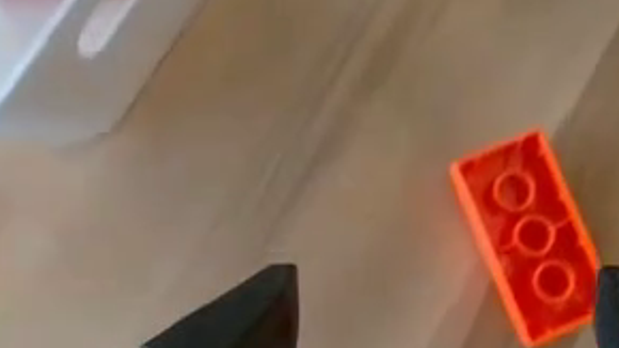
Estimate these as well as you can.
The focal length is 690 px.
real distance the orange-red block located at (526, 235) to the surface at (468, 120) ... 5 cm
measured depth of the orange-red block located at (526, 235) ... 22 cm
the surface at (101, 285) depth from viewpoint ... 25 cm
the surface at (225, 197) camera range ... 25 cm
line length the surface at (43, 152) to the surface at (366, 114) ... 12 cm
